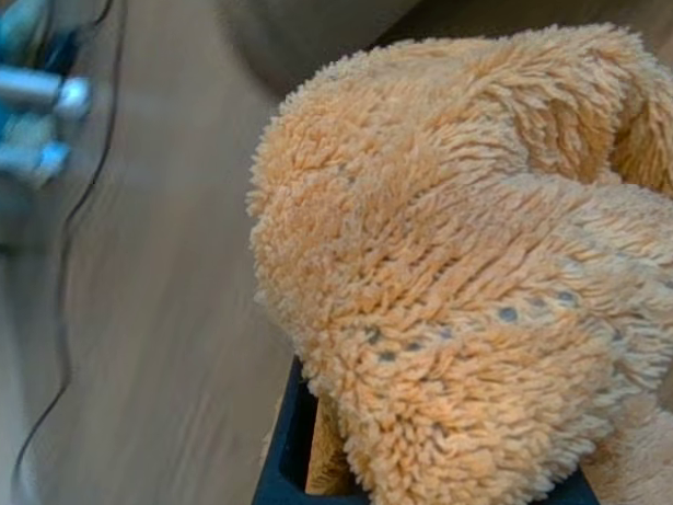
Question: How much farther away does point 154,299 sit than point 514,23 in centimeters? Digits only.
Answer: 47.6

Question: How much farther away does point 210,366 sit than point 578,1 in centimeters? Digits only.
Answer: 34.8

Question: How much farther away does point 163,203 sit than point 290,73 in centimeters? Digits only.
Answer: 46.6

Question: How far off is point 126,468 from whoever took this picture in centimeters? Digits only.
Answer: 89.3

Question: Tell me the distance between point 163,203 and point 290,73. Use centimeters. Digits only.
Answer: 50.4

